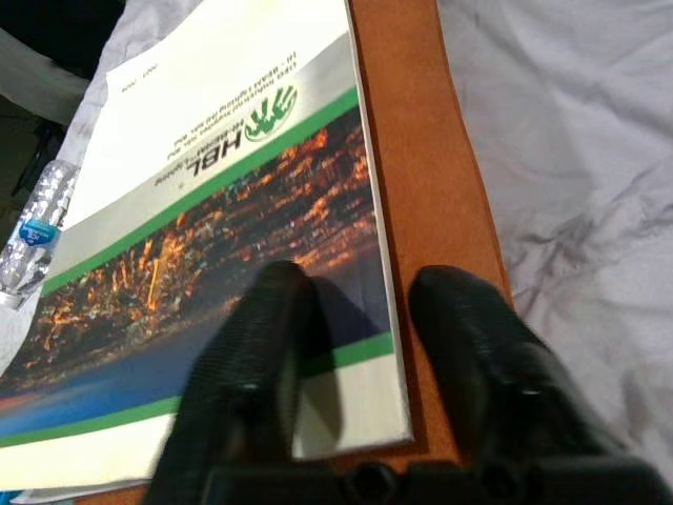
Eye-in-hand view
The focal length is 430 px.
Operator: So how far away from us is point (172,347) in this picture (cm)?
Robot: Roughly 12.7cm
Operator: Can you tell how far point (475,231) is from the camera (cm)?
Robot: Roughly 12.7cm
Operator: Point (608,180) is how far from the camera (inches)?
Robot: Roughly 7.0in
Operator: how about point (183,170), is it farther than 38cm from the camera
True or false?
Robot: False
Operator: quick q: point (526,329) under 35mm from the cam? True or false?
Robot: False
